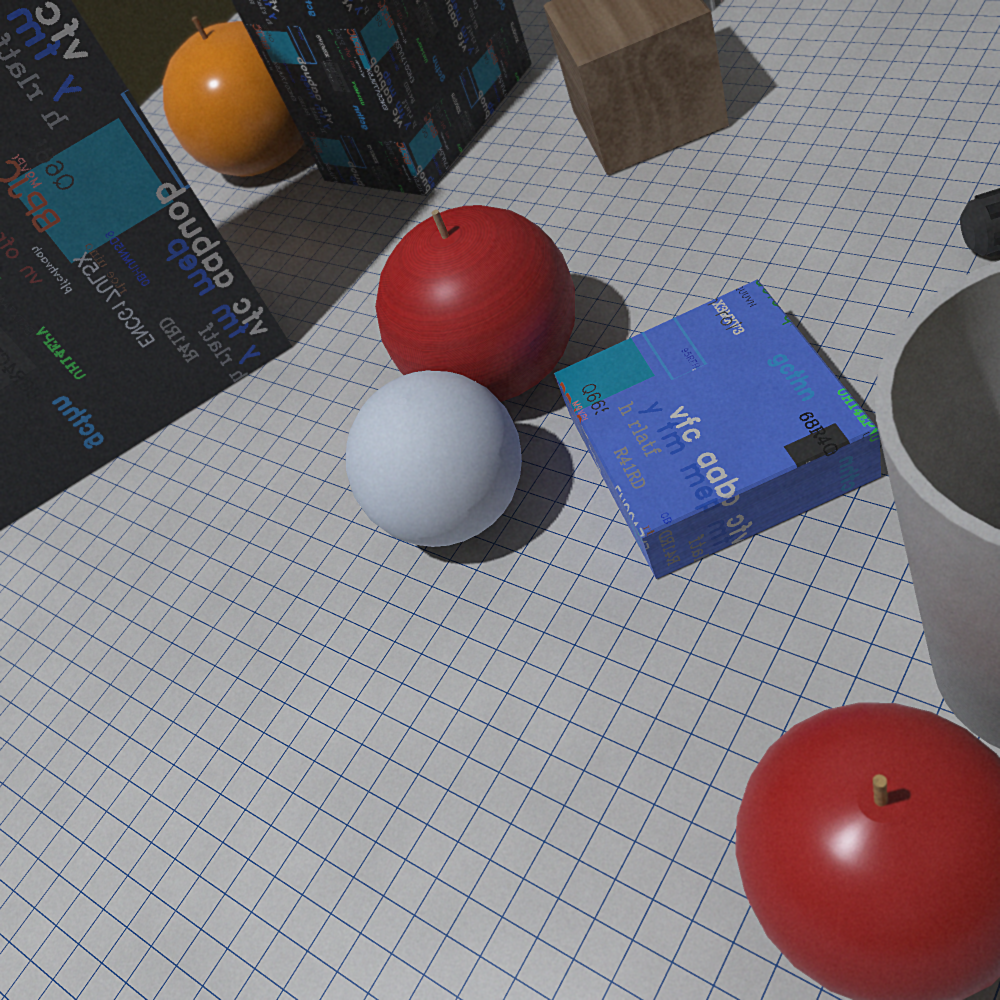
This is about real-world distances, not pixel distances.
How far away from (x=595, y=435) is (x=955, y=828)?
0.543 ft

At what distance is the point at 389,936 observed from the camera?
28.8cm

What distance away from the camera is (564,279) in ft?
1.188

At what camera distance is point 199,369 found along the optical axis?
433 millimetres

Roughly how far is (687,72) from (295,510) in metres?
0.231

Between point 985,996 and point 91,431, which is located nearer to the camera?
point 985,996

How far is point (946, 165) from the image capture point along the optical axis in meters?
0.397

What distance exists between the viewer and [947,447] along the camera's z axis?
247 millimetres

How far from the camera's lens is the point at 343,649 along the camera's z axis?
0.348m

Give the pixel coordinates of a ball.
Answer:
(433, 458)

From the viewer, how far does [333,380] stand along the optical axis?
42.8 cm

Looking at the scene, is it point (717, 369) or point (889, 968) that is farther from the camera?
point (717, 369)

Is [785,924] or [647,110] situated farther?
[647,110]

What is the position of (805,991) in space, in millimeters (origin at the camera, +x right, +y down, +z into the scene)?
(71, 115, 250)

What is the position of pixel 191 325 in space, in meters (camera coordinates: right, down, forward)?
(-0.121, -0.068, 0.419)

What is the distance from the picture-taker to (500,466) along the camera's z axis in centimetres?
32.9

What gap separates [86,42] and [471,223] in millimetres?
134

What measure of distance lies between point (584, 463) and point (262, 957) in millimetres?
181
